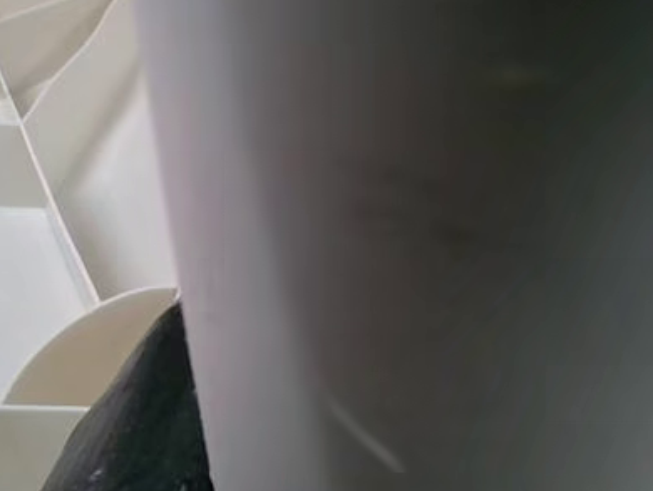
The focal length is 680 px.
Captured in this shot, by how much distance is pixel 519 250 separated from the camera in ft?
0.173

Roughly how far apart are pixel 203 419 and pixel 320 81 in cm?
3.2

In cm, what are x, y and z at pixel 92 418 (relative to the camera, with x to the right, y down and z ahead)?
(-2.2, 1.6, 6.4)

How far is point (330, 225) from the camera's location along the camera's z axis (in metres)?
0.054

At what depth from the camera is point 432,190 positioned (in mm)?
51

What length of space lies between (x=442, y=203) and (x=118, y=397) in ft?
0.115

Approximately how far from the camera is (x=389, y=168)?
0.050 meters

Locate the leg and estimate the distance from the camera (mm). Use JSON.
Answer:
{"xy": [464, 166], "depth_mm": 50}

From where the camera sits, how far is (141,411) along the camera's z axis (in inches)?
2.42

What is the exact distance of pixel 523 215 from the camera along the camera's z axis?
0.168ft

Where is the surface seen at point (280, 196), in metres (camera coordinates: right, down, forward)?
(-0.004, -0.004, 0.055)

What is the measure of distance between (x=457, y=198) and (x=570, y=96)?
0.011m

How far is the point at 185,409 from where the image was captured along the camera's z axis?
6.2 cm

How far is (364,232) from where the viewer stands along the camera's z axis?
0.176 ft
